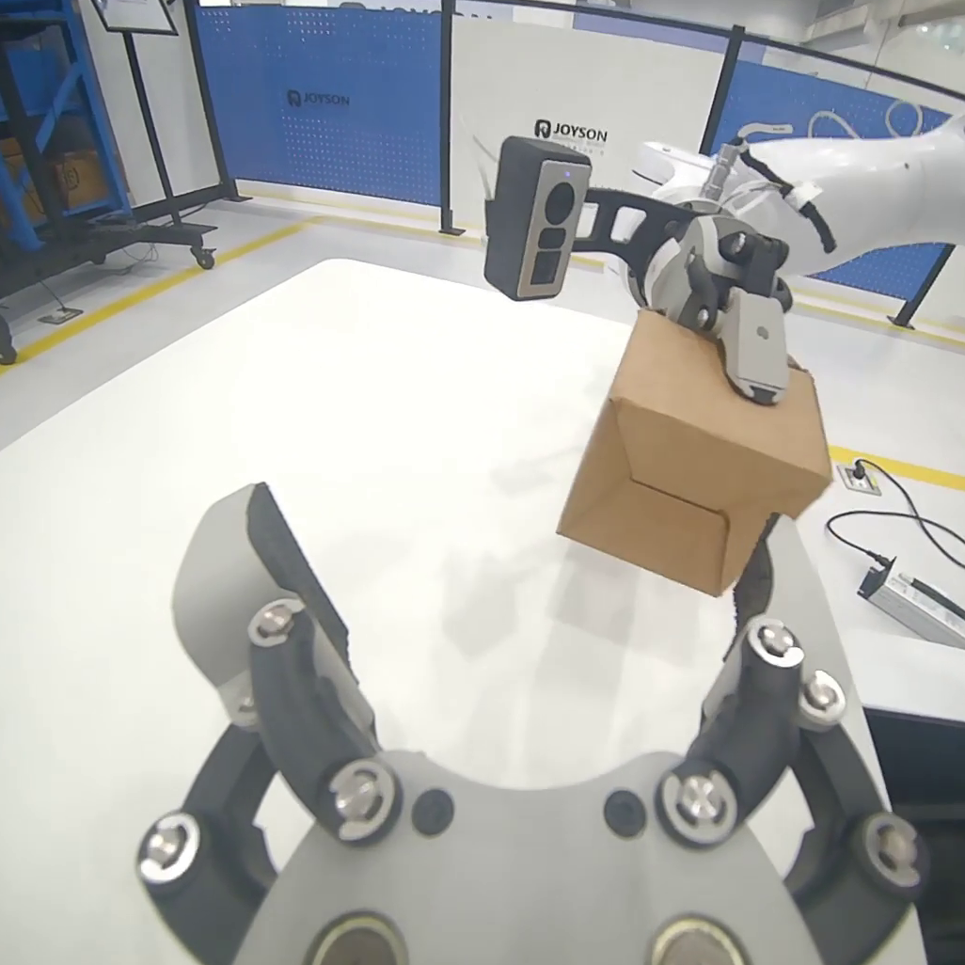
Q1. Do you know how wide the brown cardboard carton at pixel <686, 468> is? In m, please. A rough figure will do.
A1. 0.08 m

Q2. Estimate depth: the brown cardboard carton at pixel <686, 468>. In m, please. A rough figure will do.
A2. 0.16 m

